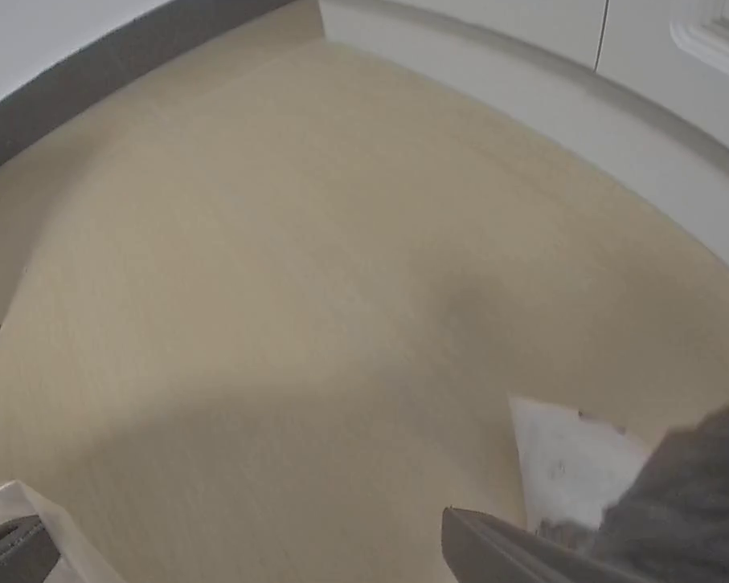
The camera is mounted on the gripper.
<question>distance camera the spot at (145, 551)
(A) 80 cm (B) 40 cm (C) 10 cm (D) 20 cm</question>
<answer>D</answer>
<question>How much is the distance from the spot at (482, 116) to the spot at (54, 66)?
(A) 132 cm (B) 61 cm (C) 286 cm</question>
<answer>B</answer>
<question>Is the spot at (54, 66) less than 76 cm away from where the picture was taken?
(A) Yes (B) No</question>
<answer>A</answer>
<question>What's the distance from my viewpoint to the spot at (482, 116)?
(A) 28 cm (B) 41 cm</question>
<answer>B</answer>
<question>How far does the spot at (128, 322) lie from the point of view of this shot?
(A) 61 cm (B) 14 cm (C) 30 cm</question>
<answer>C</answer>
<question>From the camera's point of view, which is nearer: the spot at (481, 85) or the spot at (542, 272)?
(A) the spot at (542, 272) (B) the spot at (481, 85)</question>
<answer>A</answer>
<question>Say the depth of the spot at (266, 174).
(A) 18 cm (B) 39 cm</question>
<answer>B</answer>
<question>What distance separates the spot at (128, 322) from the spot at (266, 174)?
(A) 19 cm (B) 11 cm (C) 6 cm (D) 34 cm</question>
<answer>A</answer>
